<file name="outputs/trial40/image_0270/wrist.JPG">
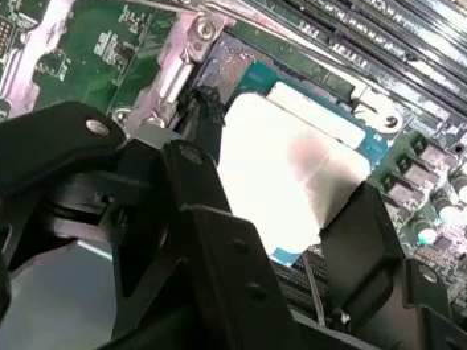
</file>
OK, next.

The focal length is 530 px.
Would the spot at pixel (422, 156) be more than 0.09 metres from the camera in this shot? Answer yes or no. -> yes
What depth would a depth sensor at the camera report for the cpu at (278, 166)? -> 0.150 metres or so.
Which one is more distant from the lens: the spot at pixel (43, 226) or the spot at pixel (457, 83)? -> The spot at pixel (457, 83) is the more distant one.
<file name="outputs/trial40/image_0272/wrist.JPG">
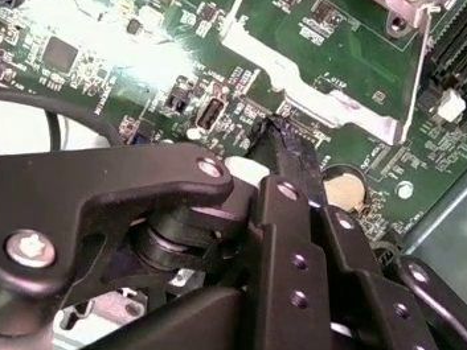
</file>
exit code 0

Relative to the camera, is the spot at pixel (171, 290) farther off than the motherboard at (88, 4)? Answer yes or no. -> no
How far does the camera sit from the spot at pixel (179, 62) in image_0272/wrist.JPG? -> Depth: 0.200 metres.
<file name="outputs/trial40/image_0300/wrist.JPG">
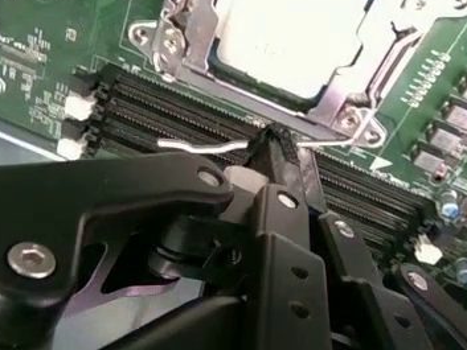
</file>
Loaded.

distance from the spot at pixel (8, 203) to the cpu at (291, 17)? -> That's roughly 0.120 metres.
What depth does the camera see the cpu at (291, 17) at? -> Its depth is about 0.174 metres.
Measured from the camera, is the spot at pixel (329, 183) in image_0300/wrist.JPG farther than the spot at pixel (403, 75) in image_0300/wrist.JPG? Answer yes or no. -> yes
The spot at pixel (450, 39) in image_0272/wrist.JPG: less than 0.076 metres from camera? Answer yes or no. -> no
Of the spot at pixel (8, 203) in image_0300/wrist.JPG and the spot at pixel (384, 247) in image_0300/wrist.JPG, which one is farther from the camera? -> The farther one is the spot at pixel (384, 247) in image_0300/wrist.JPG.
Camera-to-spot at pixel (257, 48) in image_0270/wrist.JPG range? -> Around 0.200 metres.
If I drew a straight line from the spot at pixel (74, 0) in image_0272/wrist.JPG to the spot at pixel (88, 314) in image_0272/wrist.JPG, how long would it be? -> Close to 0.111 metres.
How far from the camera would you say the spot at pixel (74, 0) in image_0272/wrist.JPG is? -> Its depth is about 0.190 metres.
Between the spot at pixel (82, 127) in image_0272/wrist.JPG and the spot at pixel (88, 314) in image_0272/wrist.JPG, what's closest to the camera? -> The spot at pixel (88, 314) in image_0272/wrist.JPG is nearer the lens.
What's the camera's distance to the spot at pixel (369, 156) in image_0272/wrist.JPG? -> 0.217 metres, roughly.
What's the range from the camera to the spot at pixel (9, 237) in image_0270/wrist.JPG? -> Maybe 0.091 metres.
